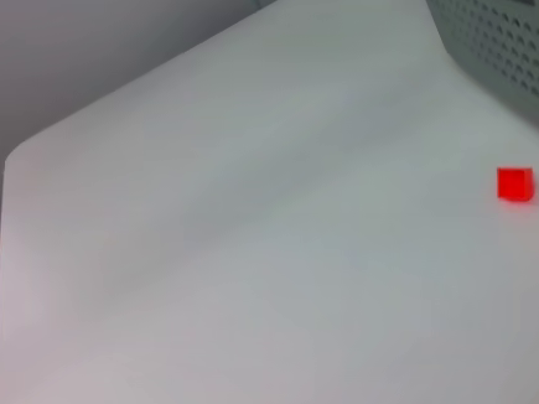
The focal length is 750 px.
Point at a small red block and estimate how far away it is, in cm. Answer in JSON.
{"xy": [513, 181], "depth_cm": 38.7}
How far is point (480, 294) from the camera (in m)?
0.35
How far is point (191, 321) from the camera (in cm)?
41.8
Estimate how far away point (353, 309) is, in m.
0.38
